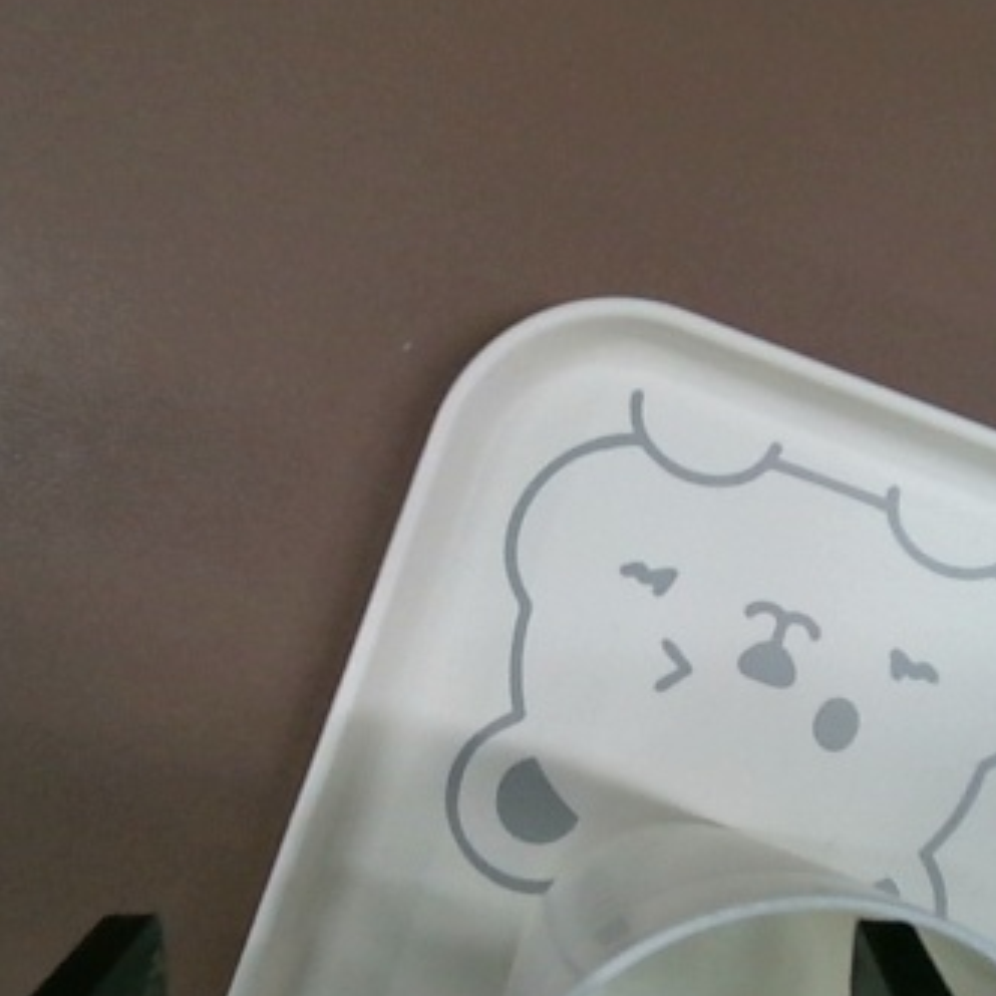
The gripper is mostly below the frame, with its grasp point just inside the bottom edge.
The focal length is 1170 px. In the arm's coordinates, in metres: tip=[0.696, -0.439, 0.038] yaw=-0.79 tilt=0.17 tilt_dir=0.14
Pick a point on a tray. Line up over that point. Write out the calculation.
Tray: at (708, 576)
Where the gripper would land: (508, 983)
Gap right in the image ≈ 0.039 m
Gap up in the image ≈ 0.057 m
Image right, in the arm's axes = (cos(yaw), sin(yaw)) = (cos(-0.79), sin(-0.79)) = (0.704, -0.710)
Image up, in the arm's axes = (-sin(yaw), cos(yaw)) = (0.710, 0.704)
Move = gap right · image right + gap up · image up = 0.039 · (0.704, -0.710) + 0.057 · (0.710, 0.704) = (0.068, 0.012) m
Goal = tip + move = (0.696, -0.439) + (0.068, 0.012) = (0.764, -0.427) m
Distance to move = √(0.068² + 0.012²) = 0.069 m
Already lined up (within 0.02 m)? 0.069 ≥ 0.02, so no
